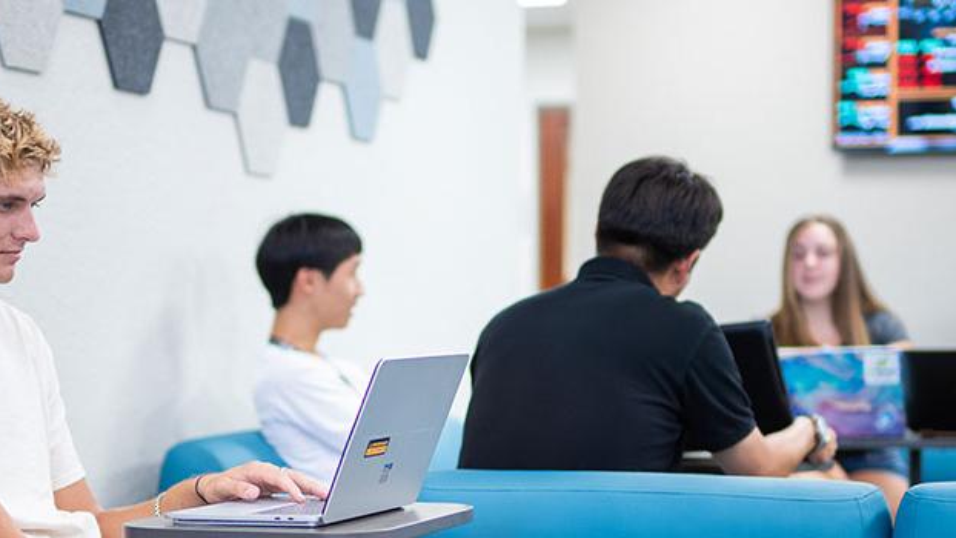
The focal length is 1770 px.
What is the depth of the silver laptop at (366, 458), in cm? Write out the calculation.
Opposite edges: (228, 525), (467, 355)
Actual span ≈ 35.8 cm
Span in pixels = √((467 − 228)² + (525 − 355)²) = 293 px
Depth = focal length × actual span / span in pixels = 1770 × 35.8 / 293 = 216.3 cm
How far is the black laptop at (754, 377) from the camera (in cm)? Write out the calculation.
Opposite edges: (743, 321), (783, 429)
Actual span ≈ 20.6 cm
Span in pixels = √((783 − 743)² + (429 − 321)²) = 115 px
Depth = focal length × actual span / span in pixels = 1770 × 20.6 / 115 = 317.1 cm
